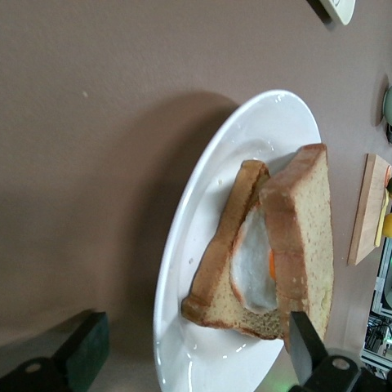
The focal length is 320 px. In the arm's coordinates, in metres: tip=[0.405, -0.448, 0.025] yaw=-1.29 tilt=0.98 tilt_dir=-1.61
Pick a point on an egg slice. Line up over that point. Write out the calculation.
Egg slice: at (250, 259)
Where the gripper would land: (158, 298)
Error right in the image ~ 0.056 m
Error up in the image ~ 0.008 m
Image right, in the arm's axes = (cos(yaw), sin(yaw)) = (cos(-1.29), sin(-1.29)) = (0.277, -0.961)
Image up, in the arm's axes = (-sin(yaw), cos(yaw)) = (0.961, 0.277)
Move = error right * image right + error up * image up = 0.056 * (0.277, -0.961) + 0.008 * (0.961, 0.277) = (0.023, -0.052) m
Target = tip + move = (0.405, -0.448) + (0.023, -0.052) = (0.428, -0.500) m
Distance to move = sqrt(0.023**2 + (-0.052)**2) = 0.057 m
Lined up before the move (within 0.02 m)? 0.057 >= 0.02, so no
